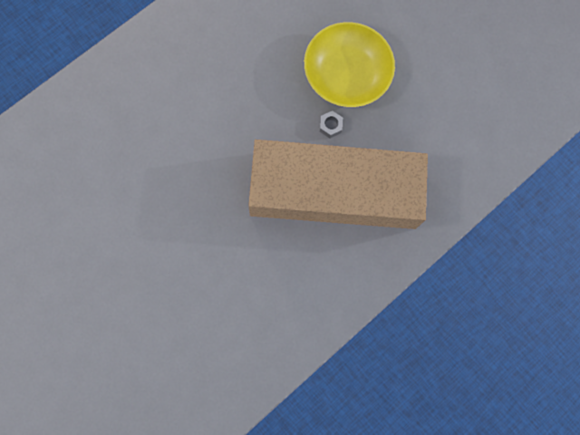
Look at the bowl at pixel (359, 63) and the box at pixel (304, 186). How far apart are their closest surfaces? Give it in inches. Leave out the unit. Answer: 2.8
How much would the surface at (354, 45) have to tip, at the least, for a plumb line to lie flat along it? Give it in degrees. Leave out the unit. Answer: 57
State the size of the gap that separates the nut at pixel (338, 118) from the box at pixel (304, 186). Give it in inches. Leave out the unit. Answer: 1.3
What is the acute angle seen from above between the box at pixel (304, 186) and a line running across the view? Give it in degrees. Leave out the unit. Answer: 4
